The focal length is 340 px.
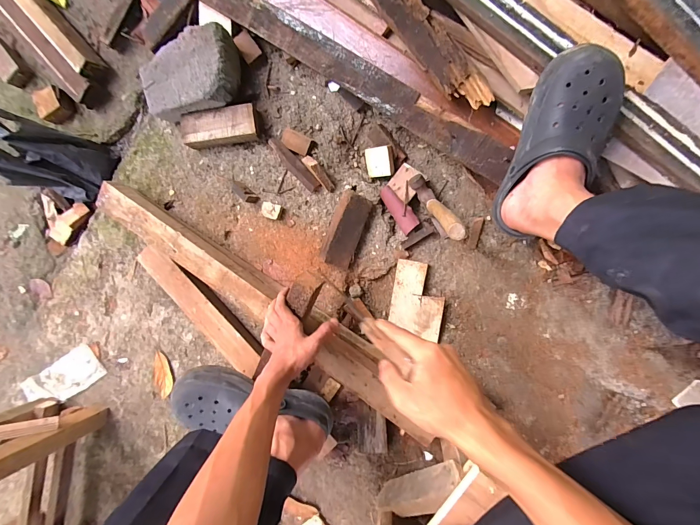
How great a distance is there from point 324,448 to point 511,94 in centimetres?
74.8

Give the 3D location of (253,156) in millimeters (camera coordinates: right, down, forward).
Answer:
(-208, -228, 729)

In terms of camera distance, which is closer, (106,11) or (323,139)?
(323,139)

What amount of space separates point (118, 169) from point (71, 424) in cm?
57.3

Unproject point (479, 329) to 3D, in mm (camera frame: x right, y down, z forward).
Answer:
(253, 130, 660)

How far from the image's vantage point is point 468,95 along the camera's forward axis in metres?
0.55

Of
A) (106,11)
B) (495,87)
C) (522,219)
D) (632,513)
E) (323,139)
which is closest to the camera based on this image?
(632,513)

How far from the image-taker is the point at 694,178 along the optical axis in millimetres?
493

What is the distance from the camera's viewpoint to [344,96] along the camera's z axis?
2.209 feet

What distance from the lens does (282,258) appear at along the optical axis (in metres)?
0.72

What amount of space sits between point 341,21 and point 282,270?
1.630 feet

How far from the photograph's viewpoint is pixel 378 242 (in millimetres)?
684

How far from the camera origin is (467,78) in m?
0.55

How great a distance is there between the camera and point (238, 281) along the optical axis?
64.8 cm

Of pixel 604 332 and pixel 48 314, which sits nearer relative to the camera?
pixel 604 332

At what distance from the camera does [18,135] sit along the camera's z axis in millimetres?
679

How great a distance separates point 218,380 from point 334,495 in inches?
15.45

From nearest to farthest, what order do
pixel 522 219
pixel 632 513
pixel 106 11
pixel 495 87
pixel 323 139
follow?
pixel 632 513 < pixel 522 219 < pixel 495 87 < pixel 323 139 < pixel 106 11

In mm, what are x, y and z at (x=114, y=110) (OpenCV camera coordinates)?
(-560, -361, 804)

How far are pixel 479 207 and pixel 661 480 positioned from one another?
0.46 m

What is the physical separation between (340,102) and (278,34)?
0.536 feet

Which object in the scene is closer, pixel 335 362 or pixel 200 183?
pixel 335 362

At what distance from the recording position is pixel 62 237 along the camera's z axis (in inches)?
33.02
